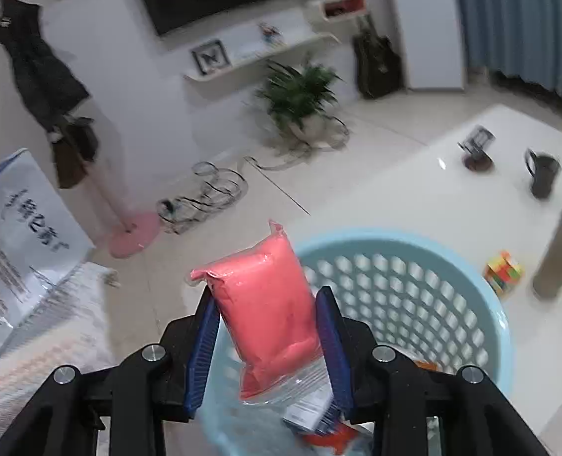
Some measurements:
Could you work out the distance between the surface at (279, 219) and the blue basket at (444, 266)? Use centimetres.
116.4 cm
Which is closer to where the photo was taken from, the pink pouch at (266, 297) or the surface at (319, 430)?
the pink pouch at (266, 297)
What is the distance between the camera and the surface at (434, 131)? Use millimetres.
1604 mm
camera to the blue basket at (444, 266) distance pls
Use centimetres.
26.6 cm
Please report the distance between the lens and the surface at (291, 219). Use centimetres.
138.9 cm
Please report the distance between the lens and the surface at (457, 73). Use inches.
69.9 in
